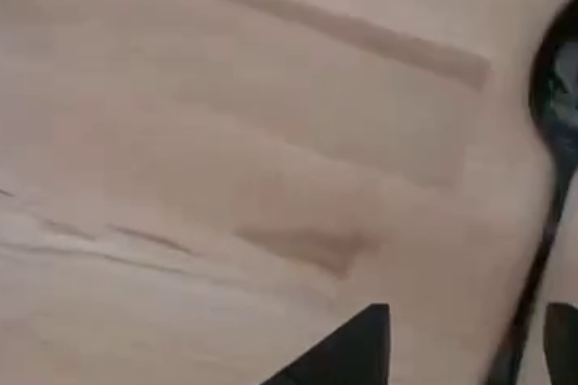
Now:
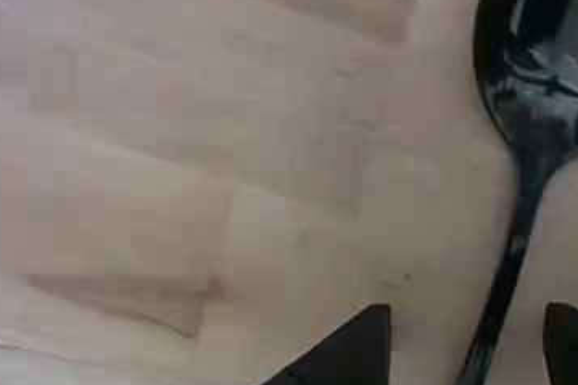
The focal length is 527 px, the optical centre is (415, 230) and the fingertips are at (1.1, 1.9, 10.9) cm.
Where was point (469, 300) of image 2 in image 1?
[523, 255]
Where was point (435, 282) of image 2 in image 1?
[503, 241]
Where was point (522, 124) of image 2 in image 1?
[558, 135]
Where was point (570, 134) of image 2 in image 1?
out of view
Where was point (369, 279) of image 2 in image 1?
[460, 237]
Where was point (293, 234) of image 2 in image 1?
[413, 206]
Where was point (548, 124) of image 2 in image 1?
[575, 133]
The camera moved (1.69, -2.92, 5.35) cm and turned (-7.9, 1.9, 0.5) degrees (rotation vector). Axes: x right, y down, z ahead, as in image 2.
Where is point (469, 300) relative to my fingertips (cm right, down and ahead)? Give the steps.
In image 1: (523, 255)
Lens distortion: small
Without the rotation = (523, 255) rotated by (7.9, -1.9, -0.5) degrees = (505, 181)
Disparity in y = 181 − 300 = -119 px
Pixels from centre = 181 − 230 = -49 px
Depth = (focal length × move down − pixels from centre × move ahead) ÷ disparity = (527 × (-2.92) − (-49) × 5.35) ÷ (-119) = (-1538.84 − (-262.15)) ÷ (-119) = -1276.69 ÷ (-119) = 10.7 cm
Right of the camera = (x − centre x) × depth ÷ focal length = (469 − 415) × 10.7 ÷ 527 = 1.1 cm
Down from the camera = (y − centre y) × depth ÷ focal length = (300 − 230) × 10.7 ÷ 527 = 1.4 cm
Offset = (right, down, depth) − fingertips = (1.1, 1.4, 10.7) − (1.1, 1.9, 10.9) = (0.0, -0.5, -0.2) cm
Is that point where the fingertips would close? yes
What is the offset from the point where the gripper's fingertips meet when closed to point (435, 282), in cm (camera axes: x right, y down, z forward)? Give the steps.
In image 1: (503, 241)
Lens distortion: small
Without the rotation = (503, 241) rotated by (7.9, -1.9, -0.5) degrees = (485, 167)
Disparity in y = 167 − 282 = -115 px
Pixels from centre = 167 − 230 = -63 px
Depth = (focal length × move down − pixels from centre × move ahead) ÷ disparity = (527 × (-2.92) − (-63) × 5.35) ÷ (-115) = (-1538.84 − (-337.05)) ÷ (-115) = -1201.79 ÷ (-115) = 10.5 cm
Right of the camera = (x − centre x) × depth ÷ focal length = (435 − 415) × 10.5 ÷ 527 = 0.4 cm
Down from the camera = (y − centre y) × depth ÷ focal length = (282 − 230) × 10.5 ÷ 527 = 1.0 cm
Offset = (right, down, depth) − fingertips = (0.4, 1.0, 10.5) − (1.1, 1.9, 10.9) = (-0.7, -0.9, -0.4) cm
Is that point where the fingertips would close? yes
